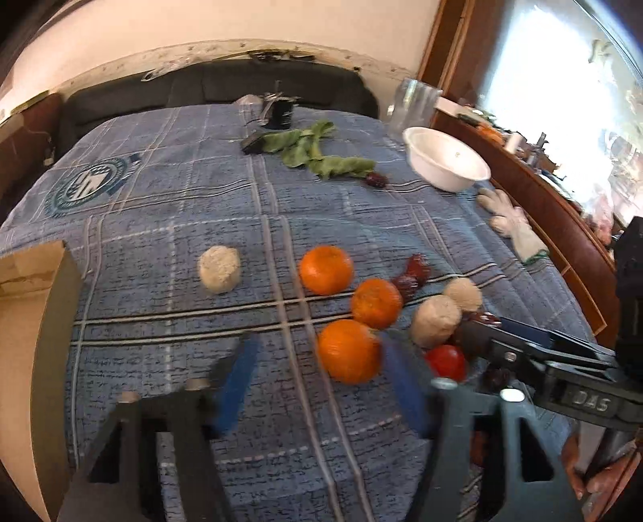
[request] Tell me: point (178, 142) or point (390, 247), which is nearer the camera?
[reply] point (390, 247)
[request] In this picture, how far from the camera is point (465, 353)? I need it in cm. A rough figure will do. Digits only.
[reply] 13
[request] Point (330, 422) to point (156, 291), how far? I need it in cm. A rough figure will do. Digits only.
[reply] 13
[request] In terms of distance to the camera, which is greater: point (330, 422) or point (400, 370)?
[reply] point (330, 422)
